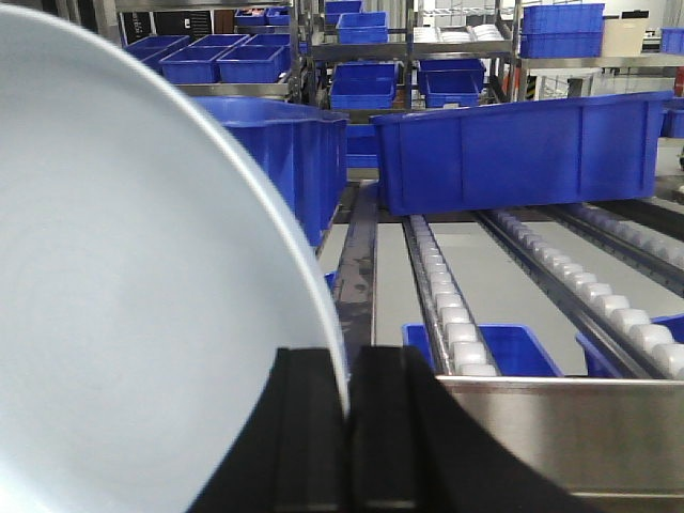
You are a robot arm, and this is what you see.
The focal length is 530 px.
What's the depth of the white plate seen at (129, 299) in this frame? The white plate seen at (129, 299) sits about 139 mm away.
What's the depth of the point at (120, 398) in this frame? The point at (120, 398) sits about 148 mm away.
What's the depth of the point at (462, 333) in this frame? The point at (462, 333) sits about 398 mm away.
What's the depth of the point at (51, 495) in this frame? The point at (51, 495) sits about 153 mm away.
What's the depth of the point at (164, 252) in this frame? The point at (164, 252) sits about 133 mm away.
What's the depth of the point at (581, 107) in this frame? The point at (581, 107) sits about 798 mm away.
